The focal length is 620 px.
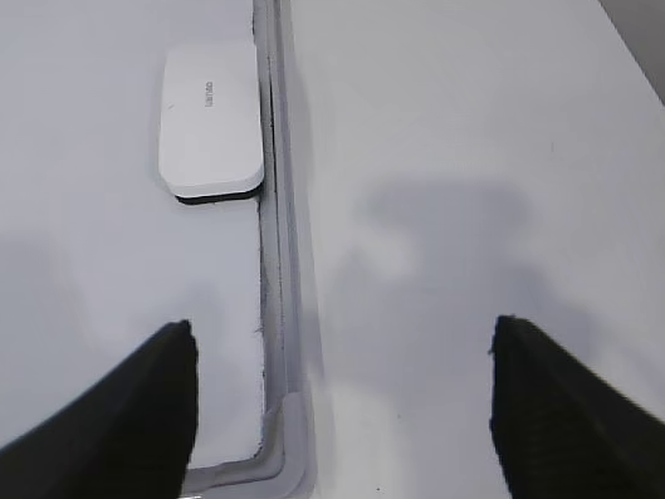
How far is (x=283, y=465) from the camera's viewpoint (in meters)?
0.286

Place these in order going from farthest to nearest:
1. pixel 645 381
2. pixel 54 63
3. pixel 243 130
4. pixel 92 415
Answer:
pixel 54 63 → pixel 243 130 → pixel 645 381 → pixel 92 415

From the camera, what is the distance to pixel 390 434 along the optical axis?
311mm

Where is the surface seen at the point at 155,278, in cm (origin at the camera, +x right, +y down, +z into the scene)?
(-10.1, 1.6, 35.7)

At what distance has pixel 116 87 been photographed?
458 mm

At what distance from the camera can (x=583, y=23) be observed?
1.623ft

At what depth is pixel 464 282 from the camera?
358 mm

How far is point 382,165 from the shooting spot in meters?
0.412

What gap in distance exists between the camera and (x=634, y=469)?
7.1 centimetres

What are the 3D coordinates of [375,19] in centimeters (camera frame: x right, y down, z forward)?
(3.5, -19.0, 50.5)

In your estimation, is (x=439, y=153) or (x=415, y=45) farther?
(x=415, y=45)

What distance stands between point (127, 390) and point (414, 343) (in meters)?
0.258

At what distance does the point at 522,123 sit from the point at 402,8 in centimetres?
16.0

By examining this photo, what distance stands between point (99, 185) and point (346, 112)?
0.174 metres

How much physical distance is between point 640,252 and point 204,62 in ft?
0.984

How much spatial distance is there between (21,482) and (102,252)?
12.40 inches

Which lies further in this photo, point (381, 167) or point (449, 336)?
point (381, 167)

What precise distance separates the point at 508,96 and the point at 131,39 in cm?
29.7

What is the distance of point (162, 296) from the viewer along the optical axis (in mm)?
349

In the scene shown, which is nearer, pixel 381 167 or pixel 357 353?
pixel 357 353

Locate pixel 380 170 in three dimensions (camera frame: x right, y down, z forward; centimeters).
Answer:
(3.2, -5.3, 41.0)

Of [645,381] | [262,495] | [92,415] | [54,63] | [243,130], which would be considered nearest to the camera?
[92,415]

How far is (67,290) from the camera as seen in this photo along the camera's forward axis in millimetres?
354
